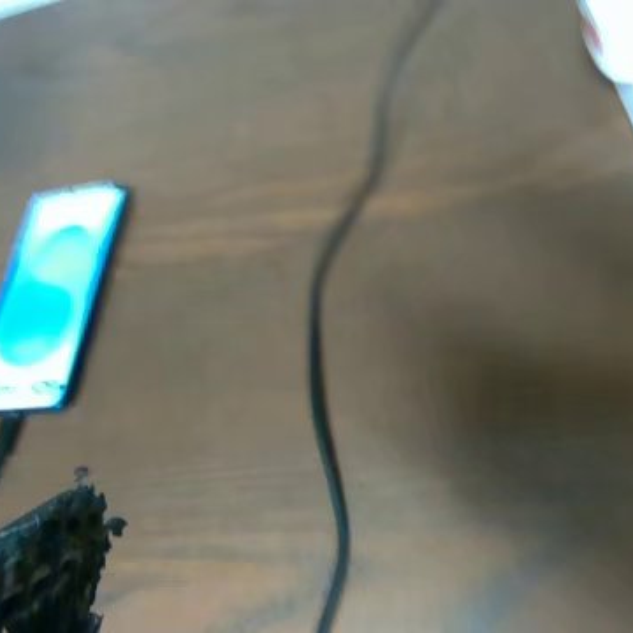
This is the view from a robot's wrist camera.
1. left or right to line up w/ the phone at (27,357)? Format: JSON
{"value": "left"}
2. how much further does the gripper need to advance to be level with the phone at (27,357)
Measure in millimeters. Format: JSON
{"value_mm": 218}
